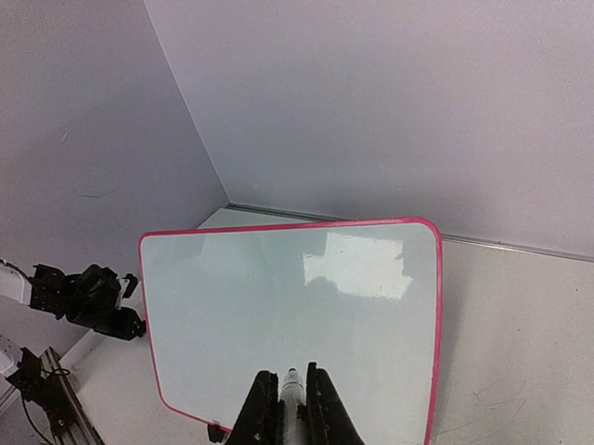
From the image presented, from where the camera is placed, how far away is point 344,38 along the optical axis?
50.8 cm

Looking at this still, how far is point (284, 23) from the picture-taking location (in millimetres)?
553

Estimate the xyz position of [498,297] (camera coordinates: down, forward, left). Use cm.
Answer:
(12.7, 45.7, -35.5)

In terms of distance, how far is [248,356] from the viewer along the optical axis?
1.234 feet

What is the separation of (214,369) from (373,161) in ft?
1.643

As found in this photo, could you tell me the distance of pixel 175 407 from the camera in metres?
0.445

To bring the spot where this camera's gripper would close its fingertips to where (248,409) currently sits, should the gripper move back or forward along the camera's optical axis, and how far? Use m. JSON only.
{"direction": "back", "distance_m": 0.024}

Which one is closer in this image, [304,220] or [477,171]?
[477,171]

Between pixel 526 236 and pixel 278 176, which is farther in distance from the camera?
pixel 278 176

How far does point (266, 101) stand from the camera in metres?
0.718

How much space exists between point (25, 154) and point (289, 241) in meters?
0.705

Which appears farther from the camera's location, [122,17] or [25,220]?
[122,17]

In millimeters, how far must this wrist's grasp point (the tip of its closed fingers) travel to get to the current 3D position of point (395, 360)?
247

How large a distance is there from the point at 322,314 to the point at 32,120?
2.587ft

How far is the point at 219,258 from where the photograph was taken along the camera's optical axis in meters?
0.394

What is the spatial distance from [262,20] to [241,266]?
0.516m

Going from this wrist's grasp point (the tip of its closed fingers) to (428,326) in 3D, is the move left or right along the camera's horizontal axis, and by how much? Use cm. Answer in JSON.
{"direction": "right", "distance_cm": 13.3}

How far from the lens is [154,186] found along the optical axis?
0.887m

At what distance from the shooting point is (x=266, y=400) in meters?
0.074

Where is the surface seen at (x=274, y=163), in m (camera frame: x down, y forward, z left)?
(-0.159, 0.844, 0.044)

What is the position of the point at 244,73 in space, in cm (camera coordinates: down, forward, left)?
(-35.7, 70.2, 11.1)

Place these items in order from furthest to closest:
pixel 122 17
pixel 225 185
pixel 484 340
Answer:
pixel 225 185, pixel 122 17, pixel 484 340

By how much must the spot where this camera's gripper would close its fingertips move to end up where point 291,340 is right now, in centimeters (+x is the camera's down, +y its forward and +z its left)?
(8.4, 25.6, 0.1)

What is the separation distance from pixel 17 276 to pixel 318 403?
0.589 meters

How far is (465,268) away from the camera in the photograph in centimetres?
53.5

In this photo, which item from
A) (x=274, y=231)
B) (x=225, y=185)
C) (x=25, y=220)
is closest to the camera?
(x=274, y=231)

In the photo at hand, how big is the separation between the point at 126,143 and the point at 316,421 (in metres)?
0.908
